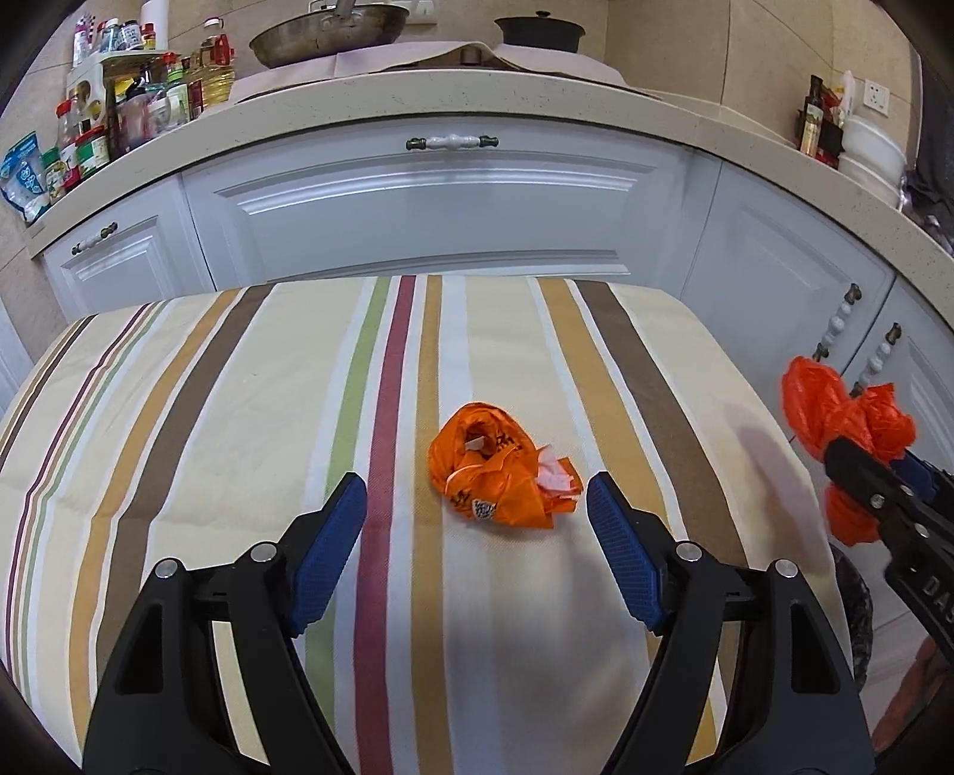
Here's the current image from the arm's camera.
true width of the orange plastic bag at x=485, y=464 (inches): 2.0
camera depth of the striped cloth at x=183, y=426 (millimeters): 167
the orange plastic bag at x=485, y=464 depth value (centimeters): 12.9
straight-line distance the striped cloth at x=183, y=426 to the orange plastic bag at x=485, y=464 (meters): 0.182
